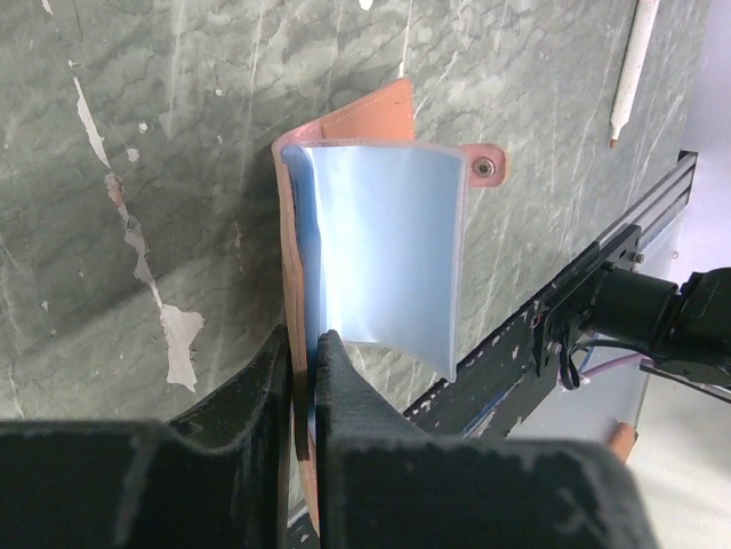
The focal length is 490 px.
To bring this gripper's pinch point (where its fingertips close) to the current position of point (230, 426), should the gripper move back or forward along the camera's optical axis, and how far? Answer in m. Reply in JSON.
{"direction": "back", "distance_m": 0.072}

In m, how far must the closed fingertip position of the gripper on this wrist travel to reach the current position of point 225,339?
0.06

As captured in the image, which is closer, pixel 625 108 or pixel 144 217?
pixel 144 217

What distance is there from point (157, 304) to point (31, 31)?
3.45 inches

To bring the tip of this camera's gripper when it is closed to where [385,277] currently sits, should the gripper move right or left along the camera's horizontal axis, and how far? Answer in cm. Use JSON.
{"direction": "right", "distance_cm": 2.3}

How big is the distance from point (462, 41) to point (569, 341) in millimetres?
297

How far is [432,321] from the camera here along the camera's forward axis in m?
0.17

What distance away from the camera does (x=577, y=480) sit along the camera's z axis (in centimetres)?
3.3

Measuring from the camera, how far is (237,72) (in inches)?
6.45

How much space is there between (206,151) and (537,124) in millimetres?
235

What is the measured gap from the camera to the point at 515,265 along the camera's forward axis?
0.36m

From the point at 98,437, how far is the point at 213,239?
0.15 metres

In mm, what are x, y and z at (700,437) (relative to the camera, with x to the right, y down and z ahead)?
(575, 280, 881)

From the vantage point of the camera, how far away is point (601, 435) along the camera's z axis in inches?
27.84

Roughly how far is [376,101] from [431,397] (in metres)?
0.20

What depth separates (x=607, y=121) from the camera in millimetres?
403

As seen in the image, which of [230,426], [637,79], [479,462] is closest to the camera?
[479,462]

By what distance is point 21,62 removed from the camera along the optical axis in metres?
0.12

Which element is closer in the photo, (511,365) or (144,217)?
(144,217)

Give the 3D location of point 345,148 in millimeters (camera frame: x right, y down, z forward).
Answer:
(-6, -39, 151)

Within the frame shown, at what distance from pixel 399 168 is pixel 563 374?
1.260 ft

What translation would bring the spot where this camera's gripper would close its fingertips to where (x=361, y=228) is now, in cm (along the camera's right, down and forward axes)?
(1.6, -3.3, 0.6)

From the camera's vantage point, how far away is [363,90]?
0.683ft

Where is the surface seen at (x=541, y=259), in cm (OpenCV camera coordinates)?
(13.5, -1.2, 38.9)

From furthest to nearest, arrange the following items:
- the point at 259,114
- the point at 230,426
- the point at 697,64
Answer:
the point at 697,64
the point at 259,114
the point at 230,426

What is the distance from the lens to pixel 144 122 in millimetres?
146
